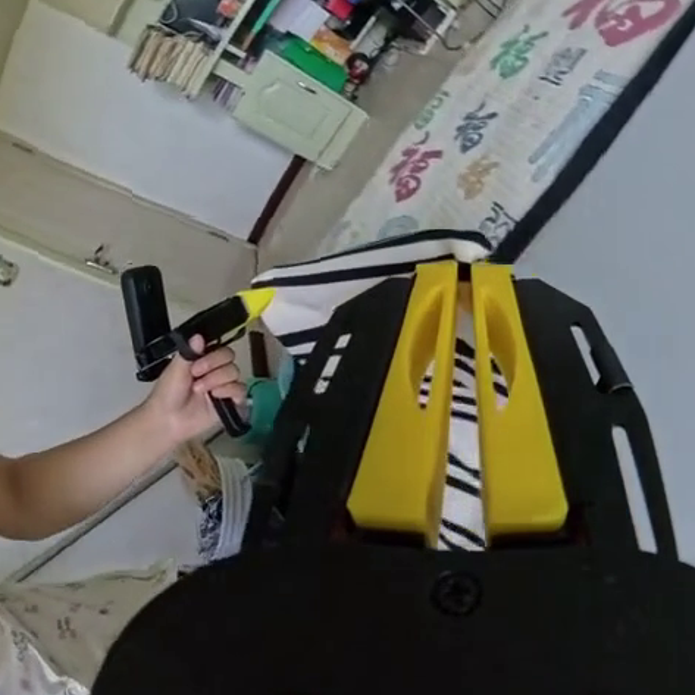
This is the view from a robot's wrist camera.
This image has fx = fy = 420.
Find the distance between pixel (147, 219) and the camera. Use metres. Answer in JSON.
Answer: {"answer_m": 3.11}
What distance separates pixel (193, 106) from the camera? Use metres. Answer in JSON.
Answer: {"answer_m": 2.75}
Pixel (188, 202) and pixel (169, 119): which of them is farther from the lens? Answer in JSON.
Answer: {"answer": "pixel (188, 202)"}
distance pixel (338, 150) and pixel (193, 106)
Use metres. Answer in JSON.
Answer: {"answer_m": 1.17}
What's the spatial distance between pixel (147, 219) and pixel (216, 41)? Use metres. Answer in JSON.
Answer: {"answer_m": 1.45}
